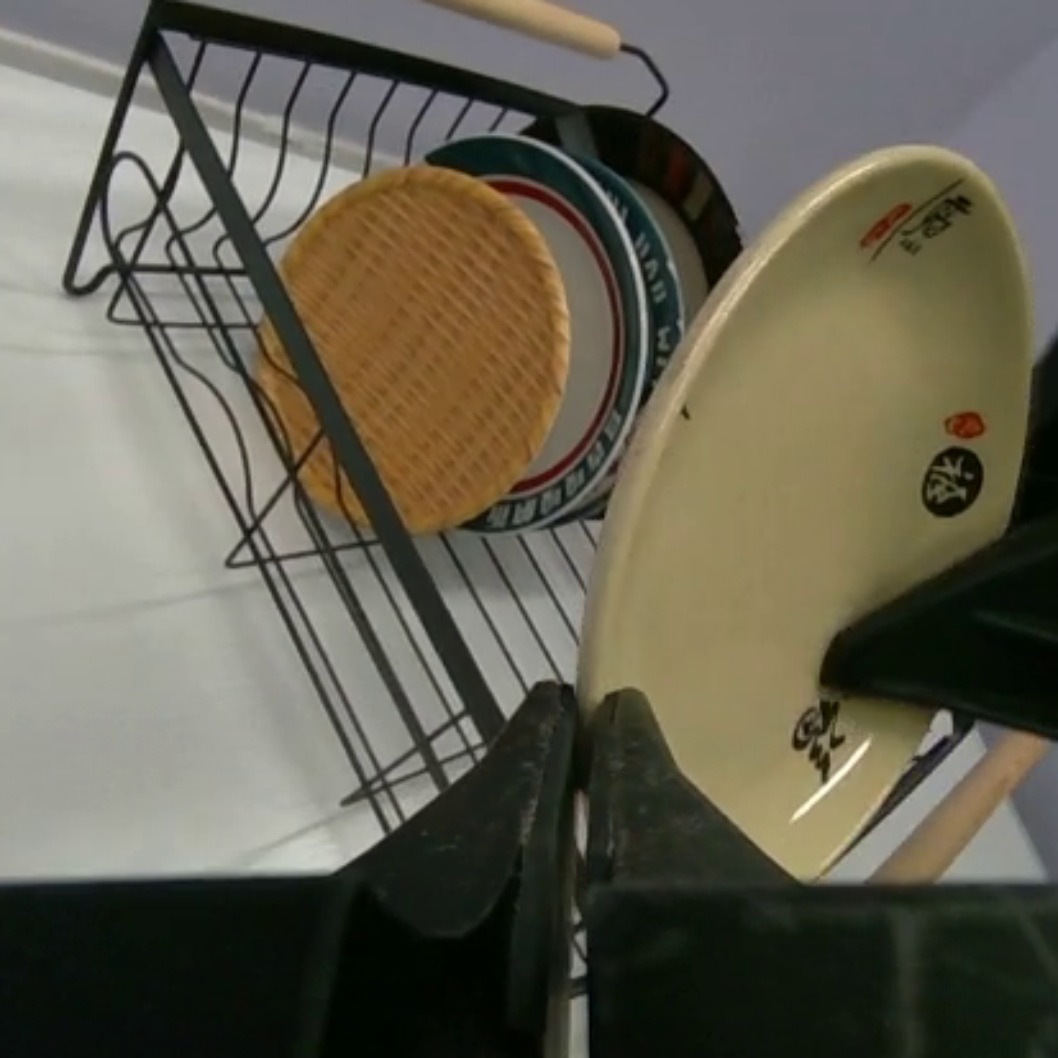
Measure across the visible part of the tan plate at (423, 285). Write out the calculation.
Real size ≈ 16.7 cm
Opposite edges: (371, 177), (520, 475)
Apparent size = √((520 - 371)² + (475 - 177)²) = 333 px
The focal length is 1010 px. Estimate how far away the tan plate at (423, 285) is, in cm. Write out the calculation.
Depth = focal length · real size / apparent size = 1010 · 16.7 / 333 = 50.7 cm
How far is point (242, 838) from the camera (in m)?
0.410
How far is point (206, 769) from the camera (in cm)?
41.4
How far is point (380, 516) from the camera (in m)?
0.343
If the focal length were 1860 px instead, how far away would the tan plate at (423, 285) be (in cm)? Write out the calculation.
Depth = focal length · real size / apparent size = 1860 · 16.7 / 333 = 93.3 cm
